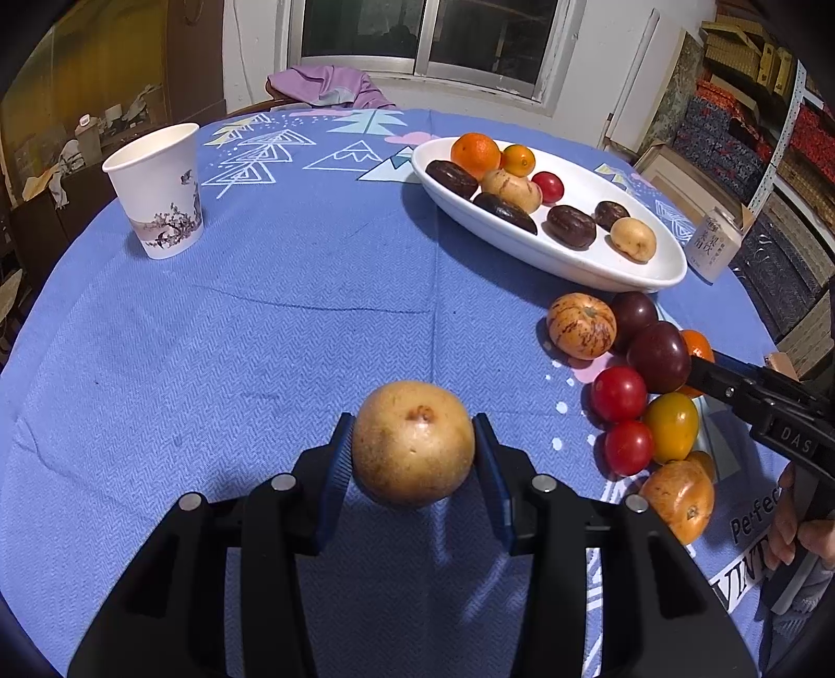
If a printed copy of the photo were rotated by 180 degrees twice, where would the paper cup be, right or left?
left
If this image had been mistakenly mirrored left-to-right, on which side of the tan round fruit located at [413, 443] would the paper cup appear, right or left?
right
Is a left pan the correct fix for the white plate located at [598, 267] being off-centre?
no
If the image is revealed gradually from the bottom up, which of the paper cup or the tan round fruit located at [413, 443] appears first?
the tan round fruit
